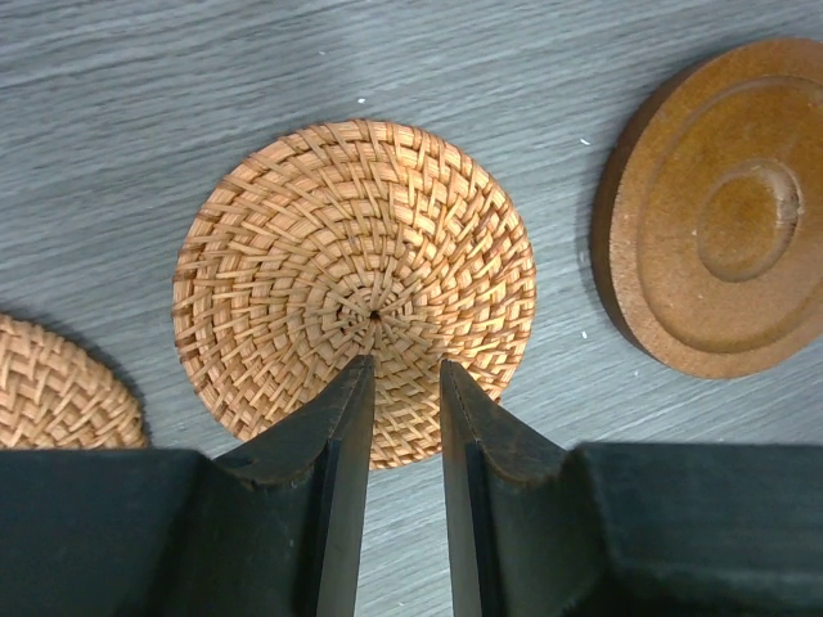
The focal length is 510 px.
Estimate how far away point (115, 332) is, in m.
0.138
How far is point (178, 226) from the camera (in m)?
0.135
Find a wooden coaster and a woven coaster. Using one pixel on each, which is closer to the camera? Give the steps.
Wooden coaster: at (707, 225), depth ≈ 16.5 cm
Woven coaster: at (358, 237), depth ≈ 14.1 cm
Compare the depths: 14.1 < 16.5
Closer to the camera: woven coaster
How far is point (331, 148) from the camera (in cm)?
13.4
